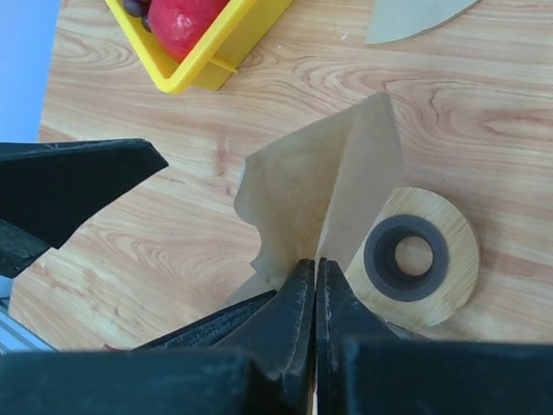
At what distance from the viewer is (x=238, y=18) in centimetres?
35.9

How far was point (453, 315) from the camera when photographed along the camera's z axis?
0.31 meters

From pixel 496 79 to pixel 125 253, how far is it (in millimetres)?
410

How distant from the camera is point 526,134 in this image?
0.936 ft

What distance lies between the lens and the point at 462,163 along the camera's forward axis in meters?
0.31

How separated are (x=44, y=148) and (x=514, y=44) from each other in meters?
0.29

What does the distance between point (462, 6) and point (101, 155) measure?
27.2 centimetres

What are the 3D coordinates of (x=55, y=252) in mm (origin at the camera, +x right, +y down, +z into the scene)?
(-278, 58, 587)

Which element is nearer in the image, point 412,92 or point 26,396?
point 26,396

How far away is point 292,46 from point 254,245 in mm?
181

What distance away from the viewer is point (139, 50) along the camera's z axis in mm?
413

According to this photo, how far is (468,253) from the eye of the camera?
0.28m

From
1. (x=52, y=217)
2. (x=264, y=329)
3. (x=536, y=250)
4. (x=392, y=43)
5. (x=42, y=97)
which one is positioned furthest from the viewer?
(x=42, y=97)

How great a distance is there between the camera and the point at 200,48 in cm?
36.9

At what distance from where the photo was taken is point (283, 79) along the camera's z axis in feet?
1.31

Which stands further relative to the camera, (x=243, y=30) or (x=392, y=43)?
(x=243, y=30)

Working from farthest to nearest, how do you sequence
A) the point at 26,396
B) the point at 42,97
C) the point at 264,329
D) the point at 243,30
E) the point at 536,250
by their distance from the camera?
the point at 42,97 → the point at 243,30 → the point at 536,250 → the point at 264,329 → the point at 26,396

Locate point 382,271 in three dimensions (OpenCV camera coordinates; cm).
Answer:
(7.8, 4.7, 31.9)

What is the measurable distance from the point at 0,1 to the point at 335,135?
63.2 centimetres

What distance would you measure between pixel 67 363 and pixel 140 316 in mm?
490

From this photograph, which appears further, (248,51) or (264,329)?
(248,51)

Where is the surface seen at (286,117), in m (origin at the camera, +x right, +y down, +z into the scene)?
(0.010, -0.079, 0.395)

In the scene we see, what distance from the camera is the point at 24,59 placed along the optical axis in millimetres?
621
